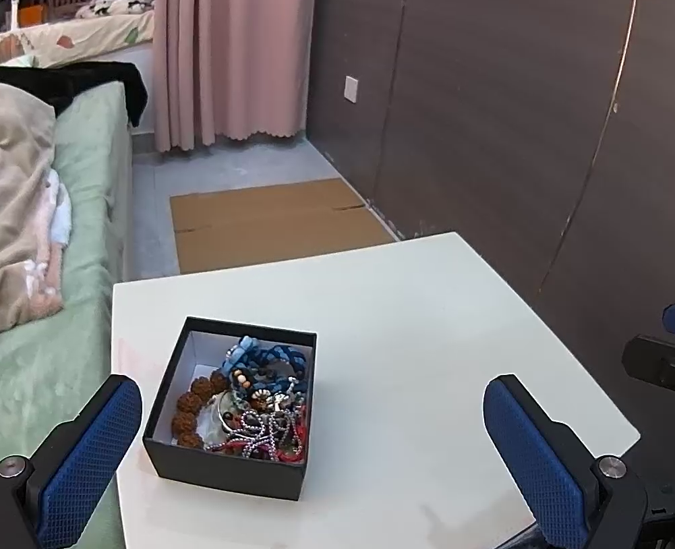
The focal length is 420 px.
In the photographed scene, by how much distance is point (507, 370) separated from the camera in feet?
1.230

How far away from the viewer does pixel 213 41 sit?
141.3 cm

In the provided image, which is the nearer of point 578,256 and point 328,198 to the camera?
point 578,256

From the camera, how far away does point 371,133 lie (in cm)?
138.8

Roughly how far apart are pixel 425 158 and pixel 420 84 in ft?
0.711

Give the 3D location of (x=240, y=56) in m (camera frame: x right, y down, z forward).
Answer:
(-0.388, -0.888, 1.496)

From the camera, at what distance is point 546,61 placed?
0.683 m

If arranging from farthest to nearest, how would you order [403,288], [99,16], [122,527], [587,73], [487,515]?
[99,16] → [587,73] → [403,288] → [487,515] → [122,527]

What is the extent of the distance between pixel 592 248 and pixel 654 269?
14.4cm

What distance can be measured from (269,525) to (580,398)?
12.04 inches

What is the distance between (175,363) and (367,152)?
4.170 feet

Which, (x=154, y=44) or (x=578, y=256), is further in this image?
(x=154, y=44)

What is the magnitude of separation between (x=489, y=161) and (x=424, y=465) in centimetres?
79.2

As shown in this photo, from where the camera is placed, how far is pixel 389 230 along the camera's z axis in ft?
4.523

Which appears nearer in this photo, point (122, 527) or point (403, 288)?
point (122, 527)

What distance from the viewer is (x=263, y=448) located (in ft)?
0.873

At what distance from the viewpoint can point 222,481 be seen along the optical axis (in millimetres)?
248

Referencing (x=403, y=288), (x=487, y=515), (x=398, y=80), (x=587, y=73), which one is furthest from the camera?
(x=398, y=80)

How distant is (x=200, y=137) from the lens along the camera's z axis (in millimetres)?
1691

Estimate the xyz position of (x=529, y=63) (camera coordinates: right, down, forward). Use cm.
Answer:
(41.1, -43.5, 72.2)

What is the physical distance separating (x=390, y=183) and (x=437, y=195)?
10.06 inches

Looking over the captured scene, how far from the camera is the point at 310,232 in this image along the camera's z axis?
1325 millimetres

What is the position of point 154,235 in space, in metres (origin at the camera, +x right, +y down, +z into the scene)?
(-0.582, -0.123, 1.225)
